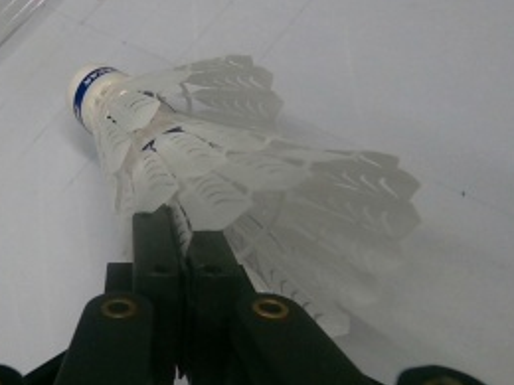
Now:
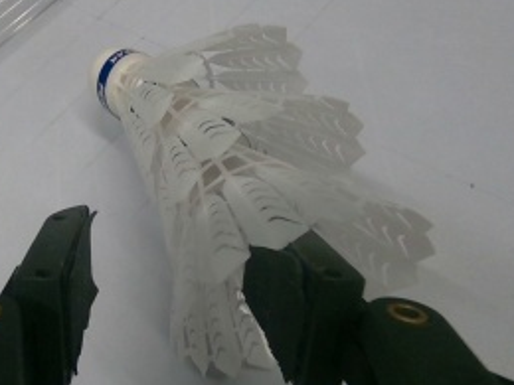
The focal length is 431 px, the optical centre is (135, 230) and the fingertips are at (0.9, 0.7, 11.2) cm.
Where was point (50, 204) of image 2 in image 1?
[35, 225]
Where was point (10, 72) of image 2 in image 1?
out of view
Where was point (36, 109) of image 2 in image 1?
[20, 126]
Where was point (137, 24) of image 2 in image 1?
[119, 28]
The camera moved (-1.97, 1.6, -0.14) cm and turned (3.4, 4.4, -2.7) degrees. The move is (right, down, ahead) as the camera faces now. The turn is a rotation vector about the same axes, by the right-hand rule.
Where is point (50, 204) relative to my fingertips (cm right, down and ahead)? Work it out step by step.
Match in image 1: (35, 225)
Lens distortion: small
Without the rotation = (35, 225) rotated by (-3.4, -4.4, 2.7) degrees = (-1, 245)
Shift in x = -1 − 50 = -51 px
Pixels from centre = -1 − 135 = -136 px
Depth = (focal length × move right − pixels from centre × move ahead) ÷ shift = (431 × (-1.97) − (-136) × (-0.14)) ÷ (-51) = (-849.07 − 19.04) ÷ (-51) = -868.11 ÷ (-51) = 17.0 cm
Right of the camera = (x − centre x) × depth ÷ focal length = (50 − 135) × 17.0 ÷ 431 = -3.4 cm
Down from the camera = (y − centre y) × depth ÷ focal length = (204 − 230) × 17.0 ÷ 431 = -1.0 cm
From the fingertips = (right, down, depth) − fingertips = (-3.4, -1.0, 17.0) − (0.9, 0.7, 11.2) = (-4.3, -1.7, 5.8) cm
Would closing now pinch that exact spot? no
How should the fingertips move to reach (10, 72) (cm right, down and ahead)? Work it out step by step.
Match in image 1: out of view, so can't triangulate
Depth ≈ 20.8 cm
Right of the camera = (x − centre x) × depth ÷ focal length = (10 − 135) × 20.8 ÷ 431 = -6.0 cm
Down from the camera = (y − centre y) × depth ÷ focal length = (72 − 230) × 20.8 ÷ 431 = -7.6 cm
From the fingertips = (right, down, depth) − fingertips = (-6.0, -7.6, 20.8) − (0.9, 0.7, 11.2) = (-6.9, -8.3, 9.6) cm
Would closing now pinch that exact spot? no
